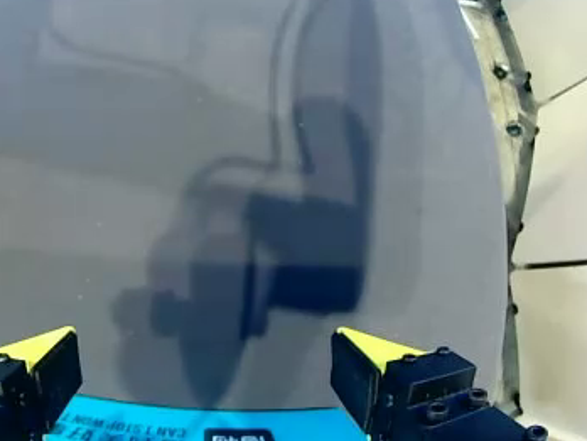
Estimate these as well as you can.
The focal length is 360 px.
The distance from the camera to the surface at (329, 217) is 35.2 cm.
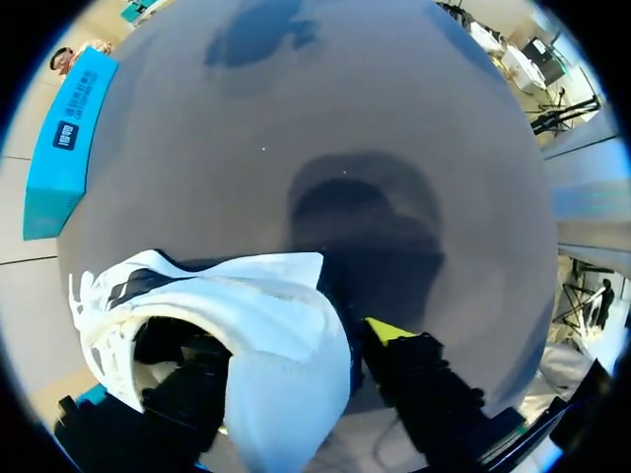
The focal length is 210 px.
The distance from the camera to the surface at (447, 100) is 12.6 cm.
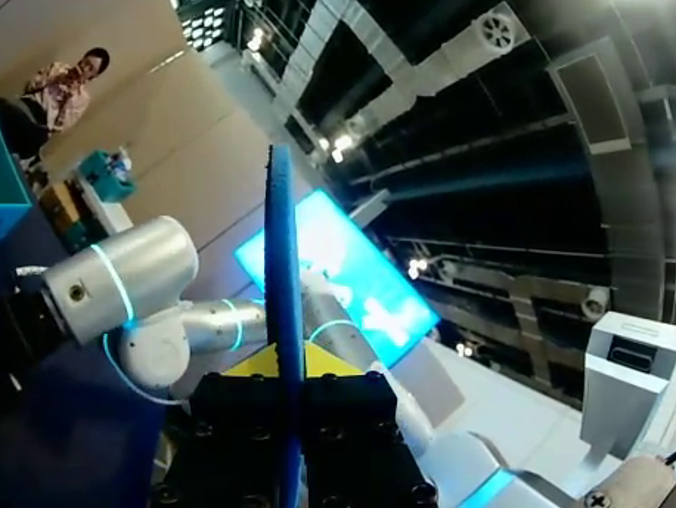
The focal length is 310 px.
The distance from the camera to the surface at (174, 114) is 204.0 cm.
